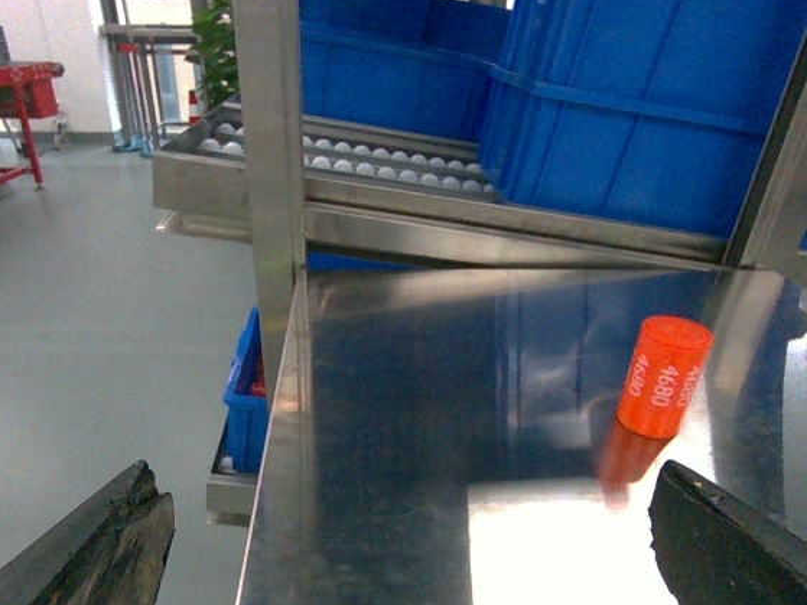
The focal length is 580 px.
From the lens, the table at (374,415) is about 47.4 cm away.
The camera is separated from the capacitor at (661,376) by 41.8 cm.
